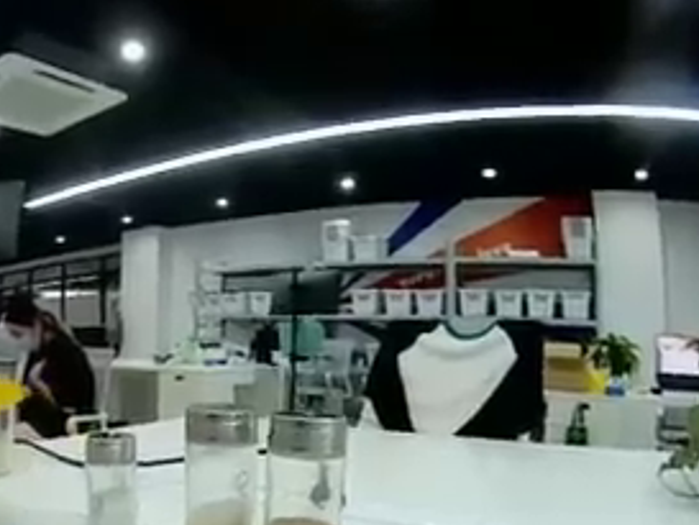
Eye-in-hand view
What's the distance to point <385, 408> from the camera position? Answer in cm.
127.4 centimeters

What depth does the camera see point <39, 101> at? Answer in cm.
297.3 centimeters

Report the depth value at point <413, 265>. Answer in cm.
541.8 centimeters

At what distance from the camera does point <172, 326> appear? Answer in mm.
5645 millimeters

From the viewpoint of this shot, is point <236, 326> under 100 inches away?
No

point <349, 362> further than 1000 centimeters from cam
No

